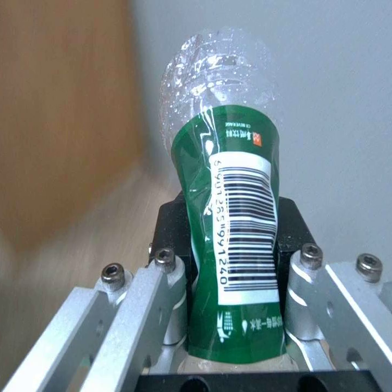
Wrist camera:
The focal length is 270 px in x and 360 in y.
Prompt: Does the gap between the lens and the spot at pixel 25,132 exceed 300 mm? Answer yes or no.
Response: Yes.

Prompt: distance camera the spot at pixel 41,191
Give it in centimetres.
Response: Approximately 44.8 cm.

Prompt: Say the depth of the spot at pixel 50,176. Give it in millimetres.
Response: Approximately 449 mm.

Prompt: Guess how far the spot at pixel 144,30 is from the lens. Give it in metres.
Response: Approximately 0.460 m.

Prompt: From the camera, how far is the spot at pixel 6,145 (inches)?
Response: Approximately 14.7 in.

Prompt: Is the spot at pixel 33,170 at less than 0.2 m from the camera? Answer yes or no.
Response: No.

